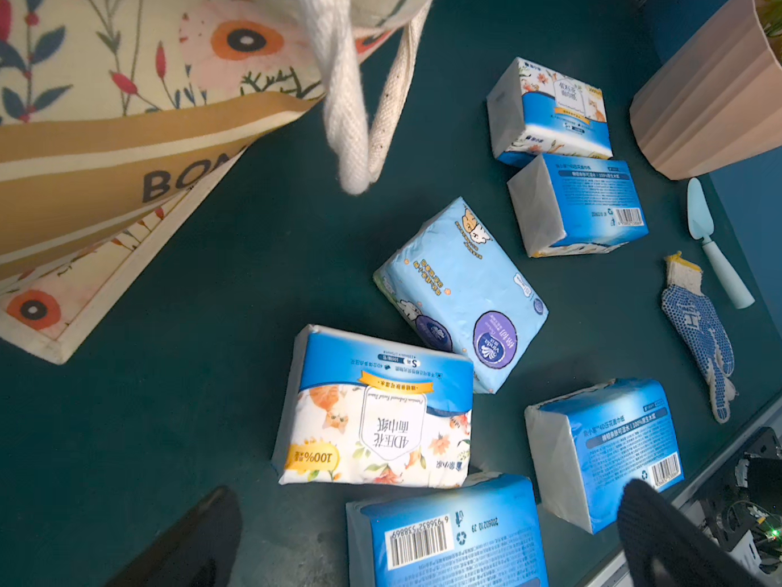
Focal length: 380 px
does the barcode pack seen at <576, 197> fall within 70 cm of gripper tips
Yes.

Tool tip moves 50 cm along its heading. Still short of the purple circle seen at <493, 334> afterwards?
No.

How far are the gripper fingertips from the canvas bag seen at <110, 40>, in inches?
6.4 in.

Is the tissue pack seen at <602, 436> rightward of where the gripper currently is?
Yes.

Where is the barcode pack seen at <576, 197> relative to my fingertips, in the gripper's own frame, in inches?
Right 6.0 in; down 1.2 in; forward 12.5 in.

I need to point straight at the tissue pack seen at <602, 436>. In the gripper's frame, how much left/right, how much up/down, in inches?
Right 5.9 in; down 7.2 in.

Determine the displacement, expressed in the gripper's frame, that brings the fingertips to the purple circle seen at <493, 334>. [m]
Right 0.053 m; down 0.104 m; forward 0.196 m.

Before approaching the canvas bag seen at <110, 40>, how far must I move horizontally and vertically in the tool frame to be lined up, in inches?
Left 4.2 in; up 3.7 in.

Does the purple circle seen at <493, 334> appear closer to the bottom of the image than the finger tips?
No.

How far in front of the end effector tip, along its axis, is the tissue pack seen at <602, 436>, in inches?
6.6 in.

